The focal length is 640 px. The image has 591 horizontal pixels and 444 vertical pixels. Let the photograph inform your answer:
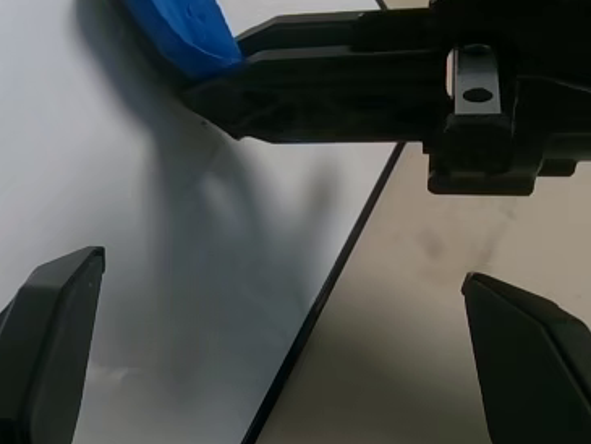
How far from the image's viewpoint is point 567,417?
3.55 inches

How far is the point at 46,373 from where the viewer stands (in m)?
0.082

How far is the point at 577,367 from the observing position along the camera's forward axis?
92mm

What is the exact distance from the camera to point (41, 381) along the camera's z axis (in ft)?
0.260
